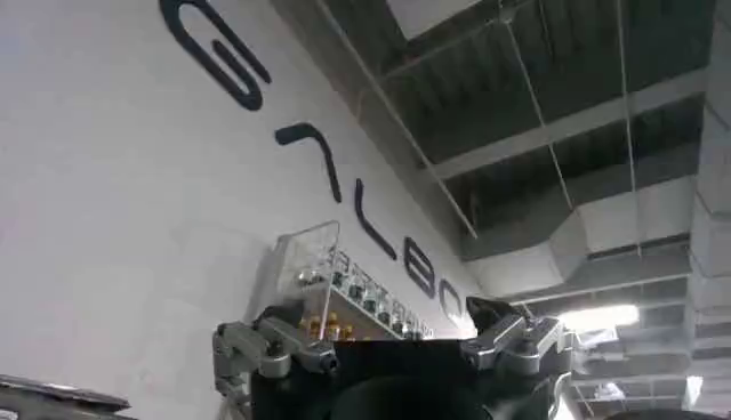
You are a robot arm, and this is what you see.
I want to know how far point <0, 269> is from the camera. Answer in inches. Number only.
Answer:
32.9
